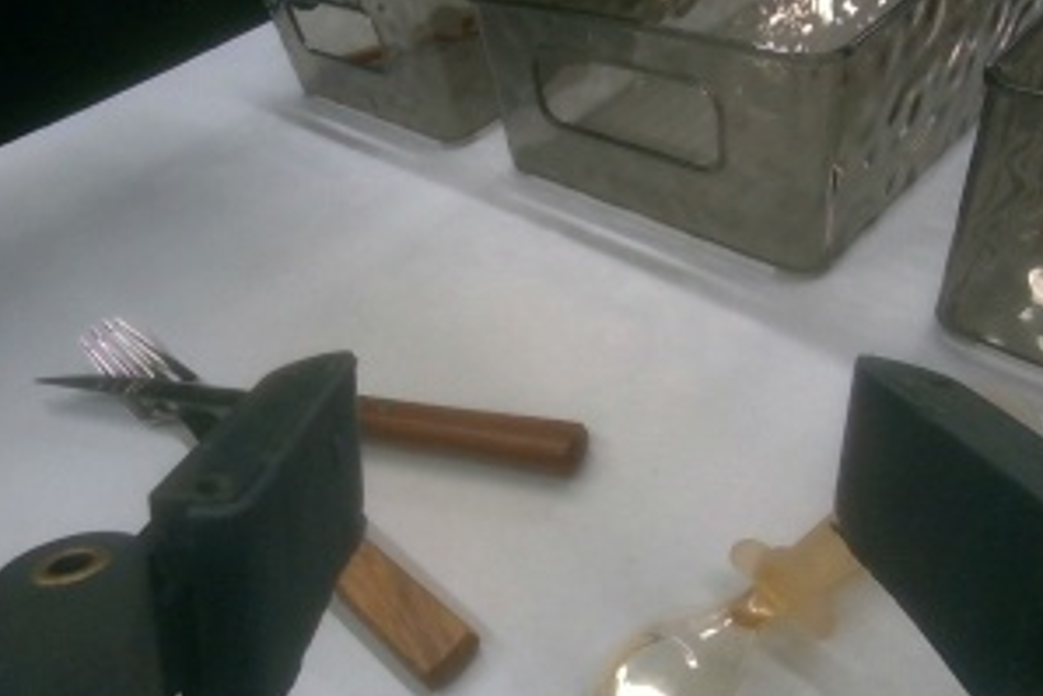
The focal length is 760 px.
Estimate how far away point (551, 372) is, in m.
0.242
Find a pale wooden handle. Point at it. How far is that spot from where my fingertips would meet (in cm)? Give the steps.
Where the fingertips would meet: at (591, 394), depth ~ 11.2 cm
Pale wooden handle: at (414, 624), depth ~ 17.7 cm
Ahead = object depth - fingertip depth = 17.7 - 11.2 = 6.5 cm
Right of the fingertips ~ -3.6 cm
Down from the fingertips ~ 5.7 cm
Distance = sqrt(ahead**2 + right**2 + down**2) = sqrt(6.5**2 + (-3.6)**2 + 5.7**2) = 9.4 cm
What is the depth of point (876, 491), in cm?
9.3
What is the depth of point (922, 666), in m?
0.159
